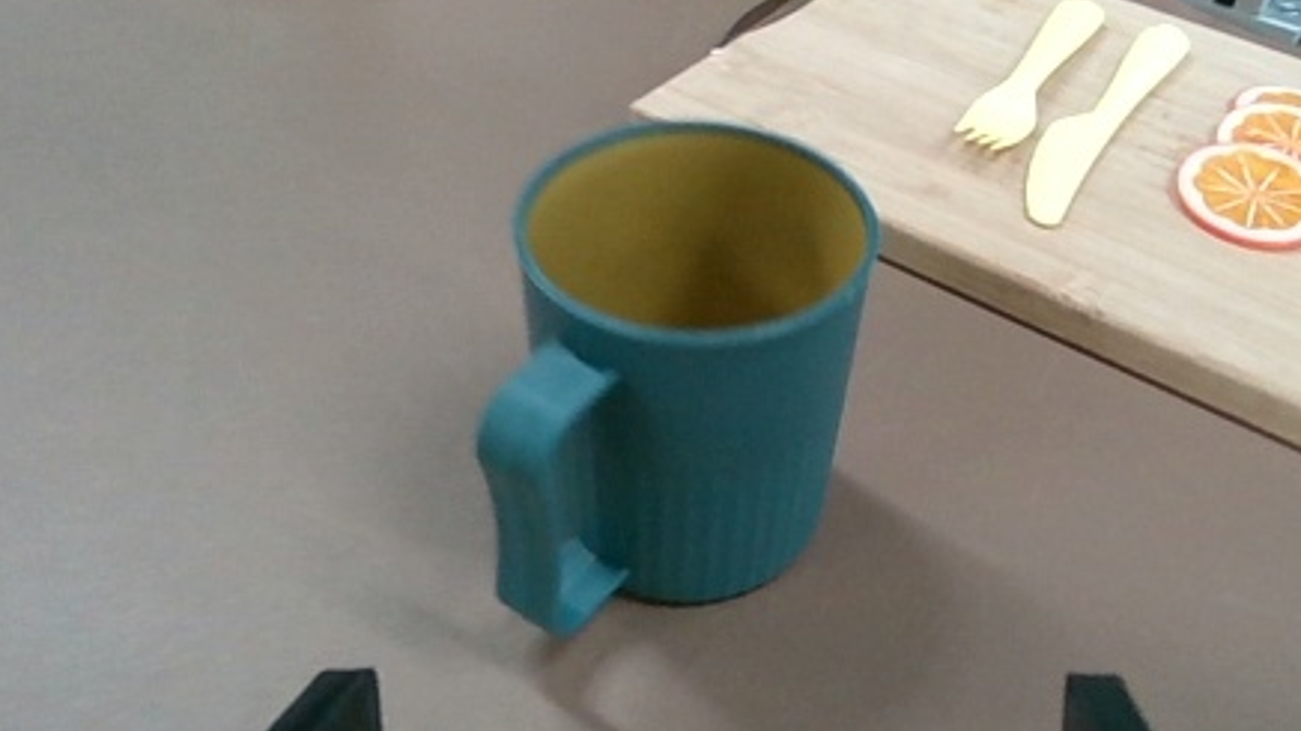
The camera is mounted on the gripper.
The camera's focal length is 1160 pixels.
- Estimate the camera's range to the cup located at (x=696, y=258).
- I'd estimate 0.313 metres.
